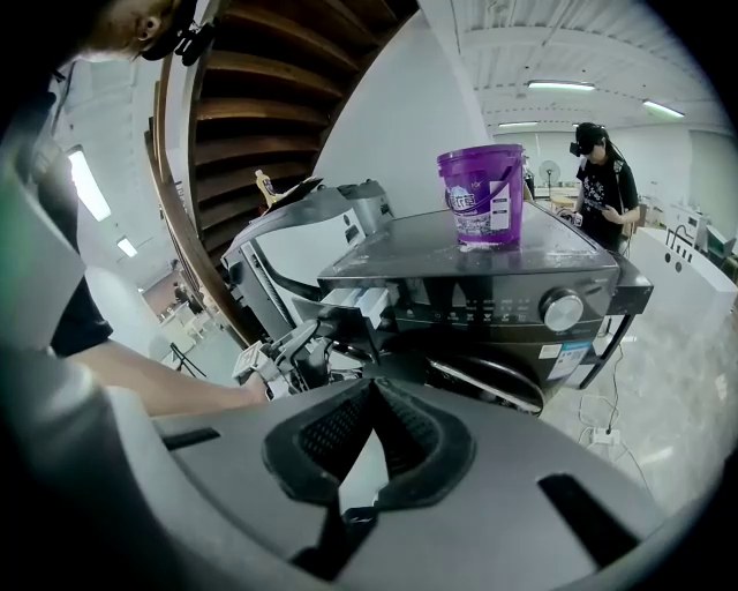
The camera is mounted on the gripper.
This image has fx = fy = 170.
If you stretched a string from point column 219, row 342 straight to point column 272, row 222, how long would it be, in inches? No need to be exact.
111
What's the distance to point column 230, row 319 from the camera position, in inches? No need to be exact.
48
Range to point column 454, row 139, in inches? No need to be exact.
41
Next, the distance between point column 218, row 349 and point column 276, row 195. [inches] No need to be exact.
104
